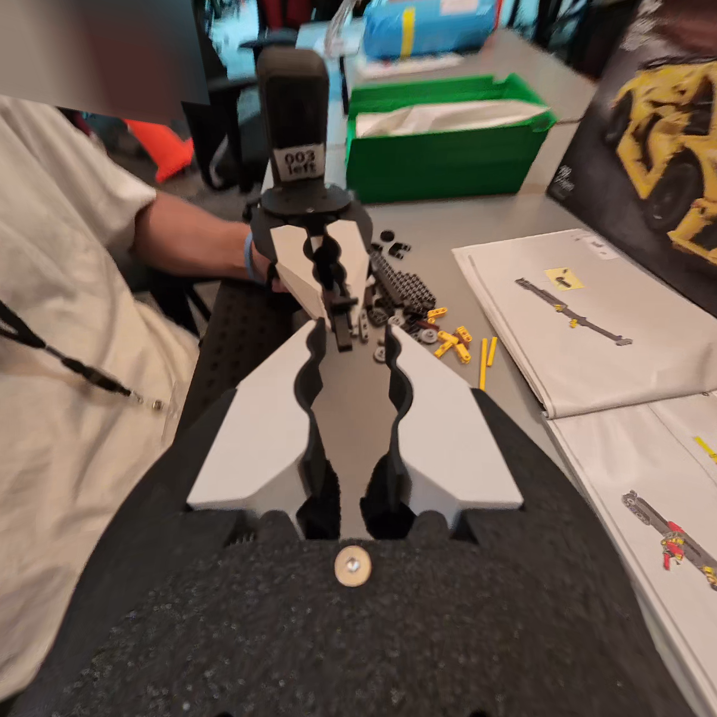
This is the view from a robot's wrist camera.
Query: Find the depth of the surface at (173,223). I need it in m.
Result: 0.399 metres
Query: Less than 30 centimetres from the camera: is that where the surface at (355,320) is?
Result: Yes
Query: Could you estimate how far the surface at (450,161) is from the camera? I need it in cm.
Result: 44.5 centimetres
